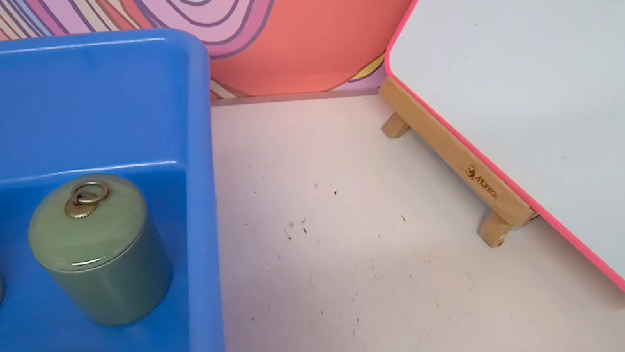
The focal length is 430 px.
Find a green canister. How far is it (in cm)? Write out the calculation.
Location: (96, 244)
Edges: (71, 181), (127, 323)
Span in pixels = √((127 - 71)² + (323 - 181)²) = 153 px
True span ≈ 11.1 cm
Distance from the camera = focal length × true span / span in pixels = 430 × 11.1 / 153 = 31.2 cm
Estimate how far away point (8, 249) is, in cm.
39.1
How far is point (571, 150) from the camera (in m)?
0.34
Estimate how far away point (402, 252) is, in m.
0.40
